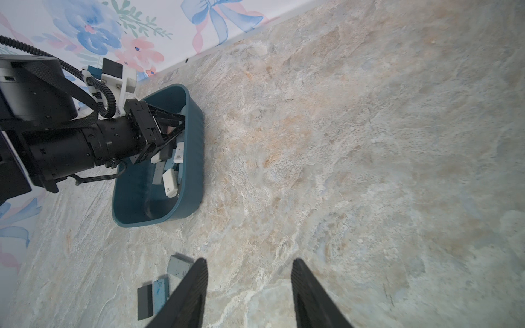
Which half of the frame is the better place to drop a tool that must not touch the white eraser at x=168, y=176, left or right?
Right
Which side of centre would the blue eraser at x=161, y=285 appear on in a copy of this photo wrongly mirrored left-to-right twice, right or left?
Left
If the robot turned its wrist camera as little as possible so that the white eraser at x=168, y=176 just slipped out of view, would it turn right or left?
Right
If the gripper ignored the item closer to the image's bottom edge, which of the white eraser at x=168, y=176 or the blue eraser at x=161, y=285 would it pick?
The white eraser
